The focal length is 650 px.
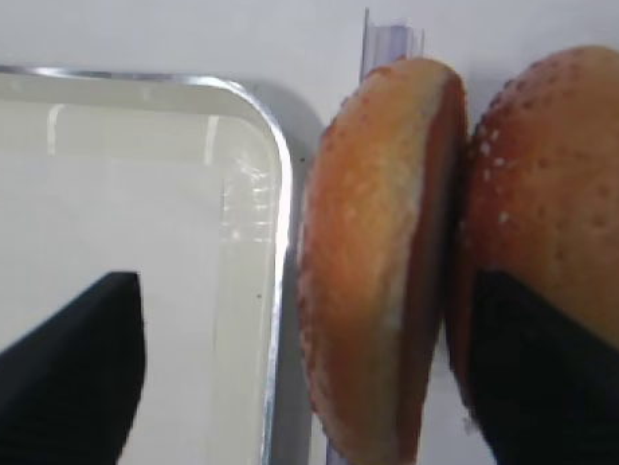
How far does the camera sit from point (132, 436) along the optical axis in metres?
0.246

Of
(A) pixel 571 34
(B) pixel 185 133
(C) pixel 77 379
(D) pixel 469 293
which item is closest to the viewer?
(C) pixel 77 379

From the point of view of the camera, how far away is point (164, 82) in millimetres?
203

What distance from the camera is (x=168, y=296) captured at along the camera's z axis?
23.7cm

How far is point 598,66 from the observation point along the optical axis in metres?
0.128

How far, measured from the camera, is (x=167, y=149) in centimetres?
23.1

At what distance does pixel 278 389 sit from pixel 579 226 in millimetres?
134

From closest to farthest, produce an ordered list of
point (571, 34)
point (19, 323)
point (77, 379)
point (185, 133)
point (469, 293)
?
point (77, 379)
point (469, 293)
point (571, 34)
point (185, 133)
point (19, 323)

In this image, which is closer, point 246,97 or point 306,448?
point 246,97

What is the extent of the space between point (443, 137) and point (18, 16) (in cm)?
18.4

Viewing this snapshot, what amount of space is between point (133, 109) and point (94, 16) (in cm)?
3.8

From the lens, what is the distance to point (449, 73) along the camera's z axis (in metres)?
0.136

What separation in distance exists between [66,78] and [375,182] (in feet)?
0.453

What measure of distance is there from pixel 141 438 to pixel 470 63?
0.175 meters

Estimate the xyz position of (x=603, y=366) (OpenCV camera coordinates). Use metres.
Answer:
(0.038, 0.017, 0.087)

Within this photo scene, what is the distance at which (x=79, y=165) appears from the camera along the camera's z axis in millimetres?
240

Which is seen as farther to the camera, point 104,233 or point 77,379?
point 104,233

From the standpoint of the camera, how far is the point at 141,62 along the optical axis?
0.231 meters

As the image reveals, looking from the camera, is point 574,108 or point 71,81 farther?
point 71,81

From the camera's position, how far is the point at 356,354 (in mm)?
118

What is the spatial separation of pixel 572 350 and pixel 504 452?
0.027m

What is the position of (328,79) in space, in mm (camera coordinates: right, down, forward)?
(6, -51, 217)

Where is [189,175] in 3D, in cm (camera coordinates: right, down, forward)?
(-4.2, -2.0, 23.1)
